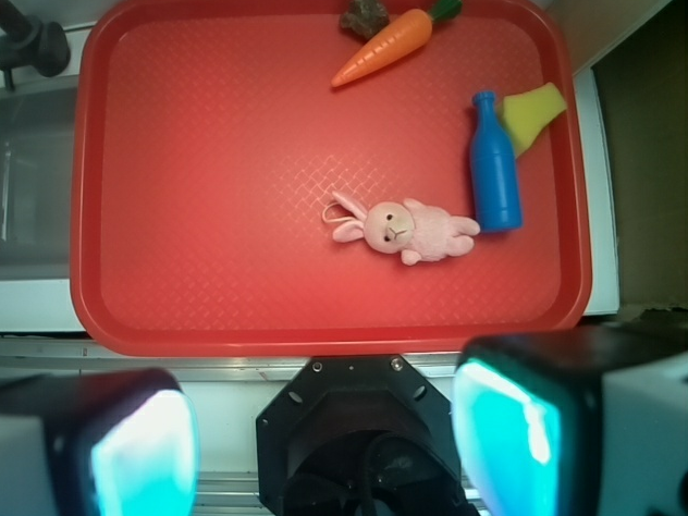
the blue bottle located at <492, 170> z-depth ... 27.1 centimeters
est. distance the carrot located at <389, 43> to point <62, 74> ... 28.5 centimeters
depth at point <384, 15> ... 28.4 centimeters
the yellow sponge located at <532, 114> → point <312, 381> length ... 26.2 centimeters
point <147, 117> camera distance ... 28.5 centimeters
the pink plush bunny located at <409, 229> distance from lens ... 25.8 centimeters
